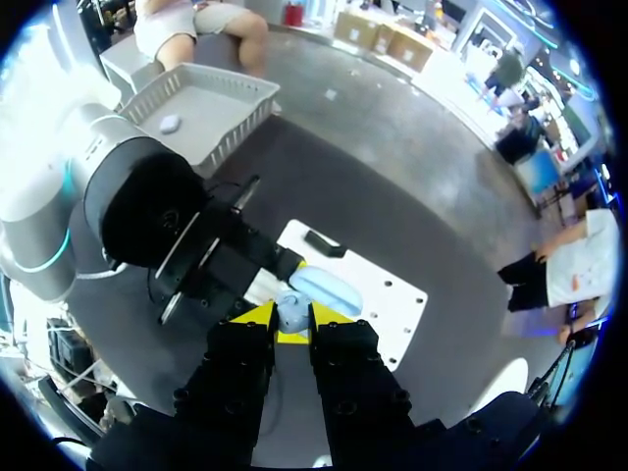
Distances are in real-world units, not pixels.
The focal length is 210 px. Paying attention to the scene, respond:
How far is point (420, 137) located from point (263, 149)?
1.60m

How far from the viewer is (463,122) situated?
1662 mm

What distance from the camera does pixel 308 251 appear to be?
1.065 ft

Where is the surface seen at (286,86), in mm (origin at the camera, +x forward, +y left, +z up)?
(1411, 126, 1161)

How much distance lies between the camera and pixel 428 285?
33.5 centimetres

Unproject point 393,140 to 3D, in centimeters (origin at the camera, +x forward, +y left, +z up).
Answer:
(134.9, -69.2, 65.9)

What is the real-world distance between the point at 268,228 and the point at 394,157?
4.255ft

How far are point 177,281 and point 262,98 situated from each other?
1.117 ft

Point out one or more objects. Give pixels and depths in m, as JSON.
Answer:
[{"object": "white slatted tray", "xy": [211, 97], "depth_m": 0.409}]

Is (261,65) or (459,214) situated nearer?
(261,65)

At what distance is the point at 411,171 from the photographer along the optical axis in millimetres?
1279

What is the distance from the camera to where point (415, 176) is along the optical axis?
1.27 meters

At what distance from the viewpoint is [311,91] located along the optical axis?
141.9 centimetres

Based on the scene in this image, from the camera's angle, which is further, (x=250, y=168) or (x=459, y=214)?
(x=459, y=214)

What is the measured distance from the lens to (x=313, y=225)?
0.34 meters

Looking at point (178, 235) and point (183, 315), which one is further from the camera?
point (183, 315)

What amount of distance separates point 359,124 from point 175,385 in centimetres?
166.8

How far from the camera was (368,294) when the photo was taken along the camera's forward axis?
31.5 cm
